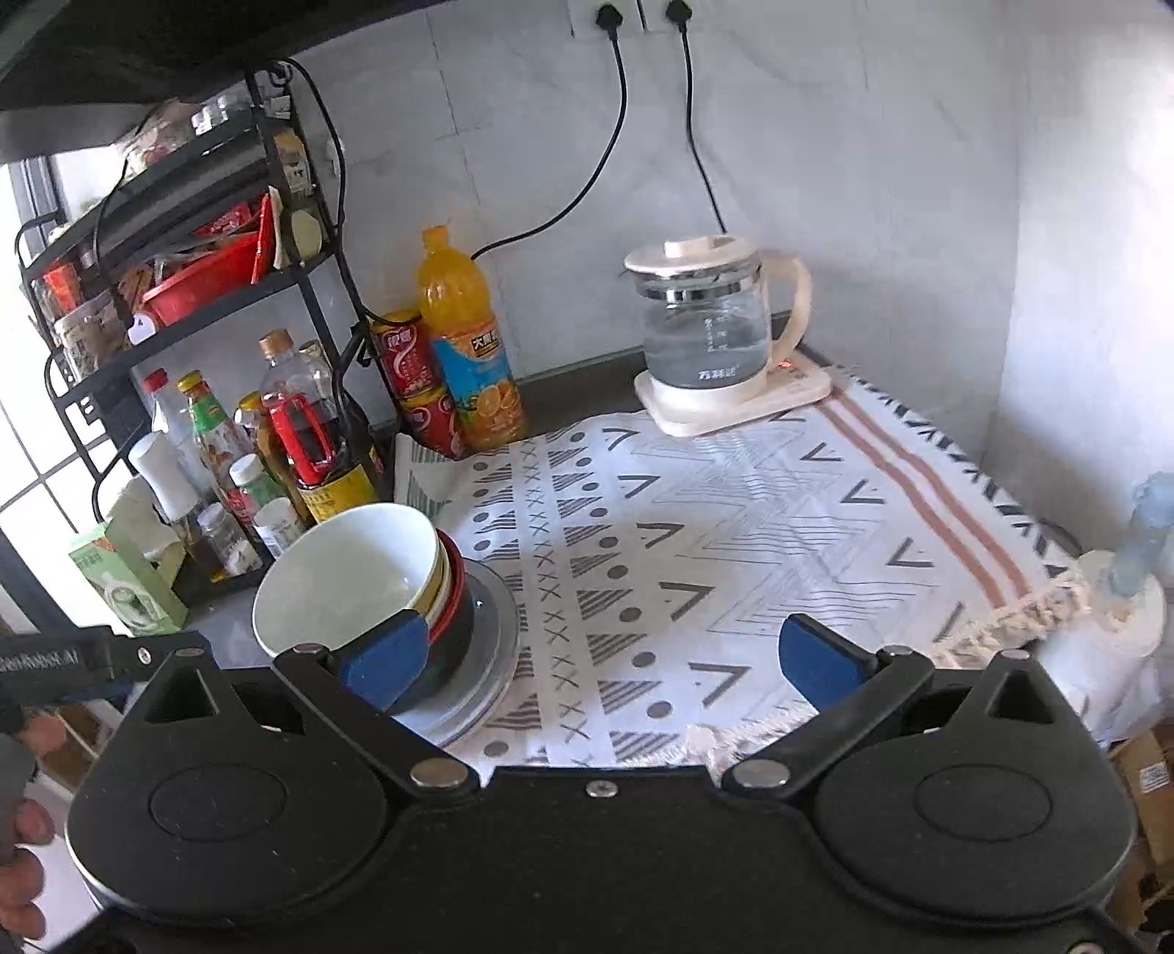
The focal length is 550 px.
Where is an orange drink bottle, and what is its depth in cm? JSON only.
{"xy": [467, 338], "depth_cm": 58.1}
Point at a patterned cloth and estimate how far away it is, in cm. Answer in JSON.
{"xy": [698, 529], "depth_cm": 49.0}
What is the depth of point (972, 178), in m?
0.67
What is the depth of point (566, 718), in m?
0.36
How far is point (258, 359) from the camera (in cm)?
59.9
